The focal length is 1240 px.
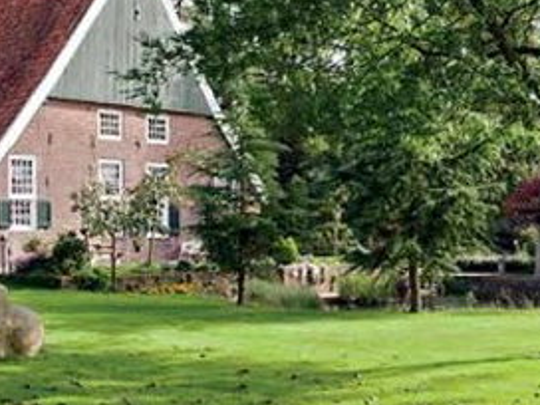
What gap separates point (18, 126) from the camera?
31944 millimetres

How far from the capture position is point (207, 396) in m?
11.7

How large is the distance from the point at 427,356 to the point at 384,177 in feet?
30.1

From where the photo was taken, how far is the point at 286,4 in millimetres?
14039

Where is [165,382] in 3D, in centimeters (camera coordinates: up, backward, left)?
(-183, -1263, 106)

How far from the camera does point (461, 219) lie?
24.6 metres

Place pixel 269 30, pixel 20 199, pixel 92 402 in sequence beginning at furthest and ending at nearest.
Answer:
pixel 20 199 > pixel 269 30 > pixel 92 402

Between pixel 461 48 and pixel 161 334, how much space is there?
609 cm

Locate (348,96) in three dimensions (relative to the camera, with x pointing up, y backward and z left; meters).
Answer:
(1.25, -14.78, -0.92)

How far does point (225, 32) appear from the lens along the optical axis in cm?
1454

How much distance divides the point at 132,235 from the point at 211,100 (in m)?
8.63

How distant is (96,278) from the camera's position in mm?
28320

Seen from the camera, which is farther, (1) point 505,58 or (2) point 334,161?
(2) point 334,161

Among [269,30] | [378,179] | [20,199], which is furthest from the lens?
[20,199]

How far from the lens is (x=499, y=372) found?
13712 mm

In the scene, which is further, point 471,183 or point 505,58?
point 471,183

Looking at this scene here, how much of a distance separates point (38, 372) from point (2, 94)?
21106 millimetres

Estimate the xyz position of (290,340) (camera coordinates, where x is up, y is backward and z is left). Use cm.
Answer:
(-190, -1724, -28)

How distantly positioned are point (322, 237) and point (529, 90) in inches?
615

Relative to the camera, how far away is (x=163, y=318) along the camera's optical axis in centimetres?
2044

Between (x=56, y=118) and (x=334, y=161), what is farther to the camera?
(x=56, y=118)

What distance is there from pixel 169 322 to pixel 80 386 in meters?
7.67

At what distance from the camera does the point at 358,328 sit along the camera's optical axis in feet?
63.9
